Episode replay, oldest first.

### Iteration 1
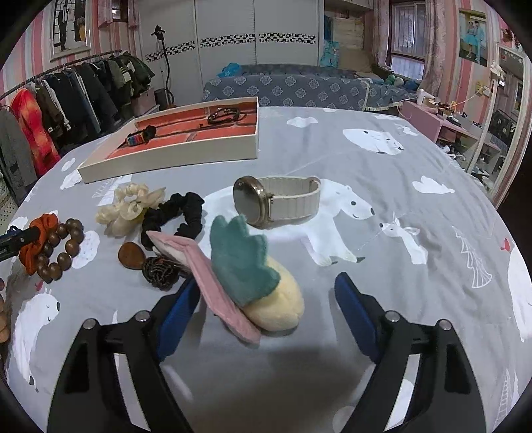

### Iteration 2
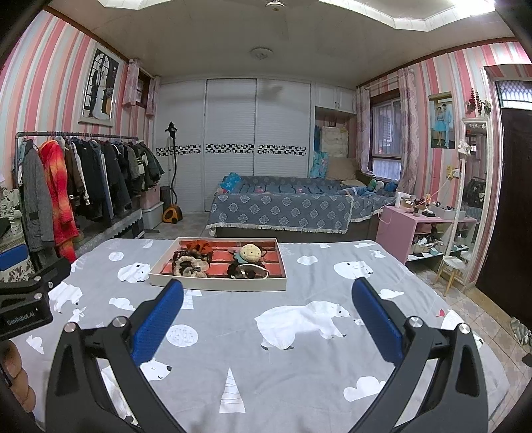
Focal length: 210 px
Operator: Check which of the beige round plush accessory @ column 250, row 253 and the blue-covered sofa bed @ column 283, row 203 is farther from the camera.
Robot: blue-covered sofa bed
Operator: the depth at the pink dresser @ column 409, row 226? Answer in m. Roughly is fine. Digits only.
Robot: 1.50
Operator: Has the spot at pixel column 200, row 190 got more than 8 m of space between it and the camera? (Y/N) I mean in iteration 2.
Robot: N
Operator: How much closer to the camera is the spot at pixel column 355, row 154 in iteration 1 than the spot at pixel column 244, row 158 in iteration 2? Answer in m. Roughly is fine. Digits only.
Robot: 3.35
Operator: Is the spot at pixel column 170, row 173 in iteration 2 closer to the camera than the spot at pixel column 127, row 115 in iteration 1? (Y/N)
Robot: N
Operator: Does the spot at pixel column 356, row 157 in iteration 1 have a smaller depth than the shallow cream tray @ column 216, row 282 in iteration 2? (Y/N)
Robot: Y
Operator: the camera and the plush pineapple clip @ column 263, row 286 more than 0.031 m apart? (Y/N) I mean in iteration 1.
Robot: Y
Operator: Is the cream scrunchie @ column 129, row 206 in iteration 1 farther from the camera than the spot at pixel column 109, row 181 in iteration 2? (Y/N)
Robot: N
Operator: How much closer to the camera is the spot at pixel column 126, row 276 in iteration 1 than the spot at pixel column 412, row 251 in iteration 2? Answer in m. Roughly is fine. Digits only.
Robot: 1.44
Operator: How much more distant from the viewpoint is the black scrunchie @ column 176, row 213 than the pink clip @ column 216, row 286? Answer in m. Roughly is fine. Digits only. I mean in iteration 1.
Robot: 0.10
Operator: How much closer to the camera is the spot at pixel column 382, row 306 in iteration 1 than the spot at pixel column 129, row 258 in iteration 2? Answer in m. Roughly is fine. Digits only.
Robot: 0.41
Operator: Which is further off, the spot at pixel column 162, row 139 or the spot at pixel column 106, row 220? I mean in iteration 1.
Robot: spot at pixel column 162, row 139
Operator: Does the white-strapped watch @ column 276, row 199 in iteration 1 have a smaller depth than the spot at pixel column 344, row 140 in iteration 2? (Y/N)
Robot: Y
